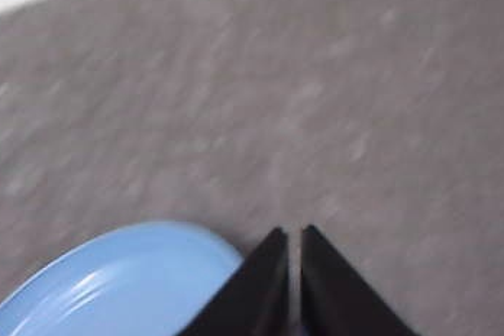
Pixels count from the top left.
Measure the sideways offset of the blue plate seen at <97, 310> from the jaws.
111 mm to the left.
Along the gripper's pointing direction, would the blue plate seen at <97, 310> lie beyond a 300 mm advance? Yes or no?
No.
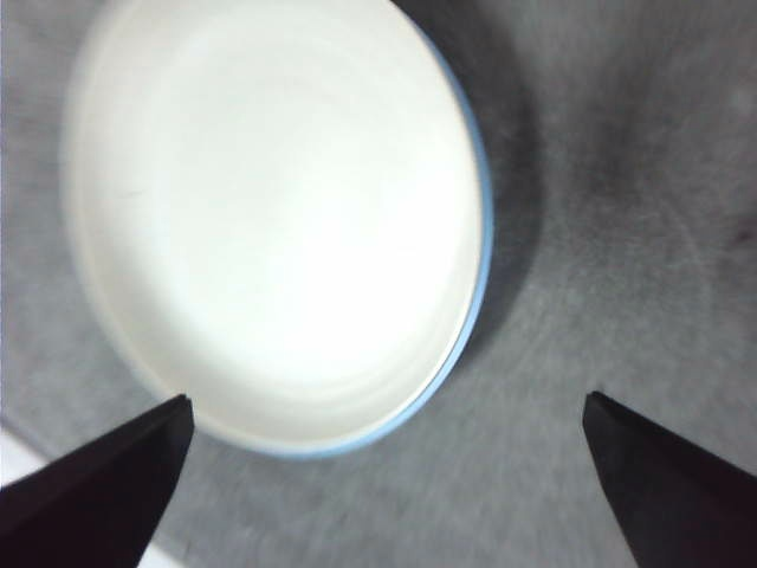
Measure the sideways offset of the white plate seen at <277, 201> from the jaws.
50 mm to the left.
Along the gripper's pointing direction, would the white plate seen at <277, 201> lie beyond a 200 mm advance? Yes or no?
No.
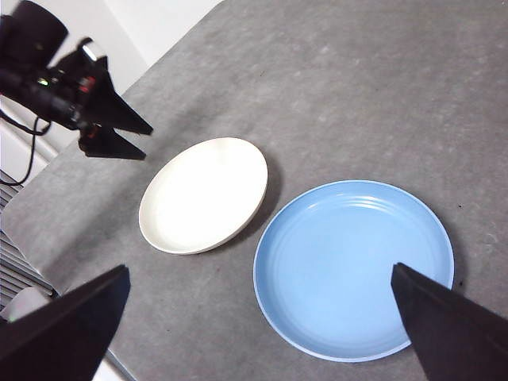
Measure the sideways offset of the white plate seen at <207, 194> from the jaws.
77 mm to the left.
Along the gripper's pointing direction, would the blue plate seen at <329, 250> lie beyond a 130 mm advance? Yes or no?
Yes.
